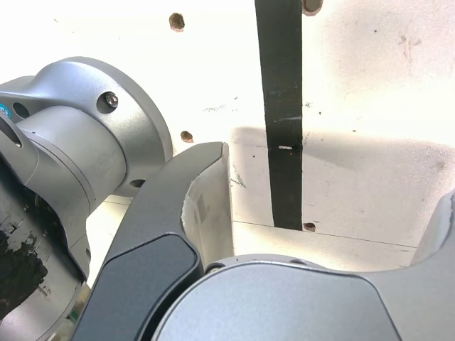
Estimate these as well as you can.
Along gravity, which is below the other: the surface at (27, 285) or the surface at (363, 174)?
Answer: the surface at (363, 174)
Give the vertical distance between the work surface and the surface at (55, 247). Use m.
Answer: 0.08 meters
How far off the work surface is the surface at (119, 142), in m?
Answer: 0.02 meters
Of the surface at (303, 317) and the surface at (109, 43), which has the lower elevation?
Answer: the surface at (109, 43)
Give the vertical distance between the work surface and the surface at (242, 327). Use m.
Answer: 0.12 meters
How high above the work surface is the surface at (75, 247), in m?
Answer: 0.08 meters
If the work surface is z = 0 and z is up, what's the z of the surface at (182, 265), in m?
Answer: 0.11 meters
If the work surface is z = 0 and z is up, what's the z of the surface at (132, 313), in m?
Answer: 0.12 meters
